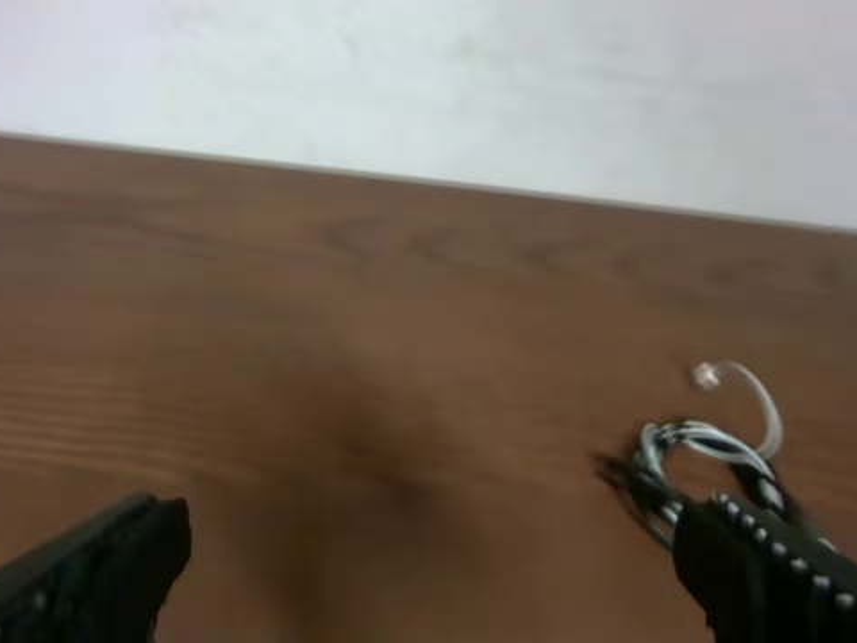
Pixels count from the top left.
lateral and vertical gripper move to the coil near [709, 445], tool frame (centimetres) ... 20.7 right / 20.4 down
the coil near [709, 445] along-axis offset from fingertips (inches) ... 11.1
